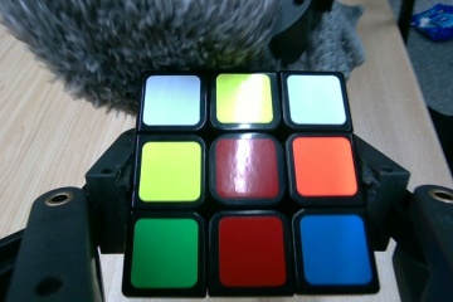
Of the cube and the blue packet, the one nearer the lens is the cube.
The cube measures 2.0 cm across.
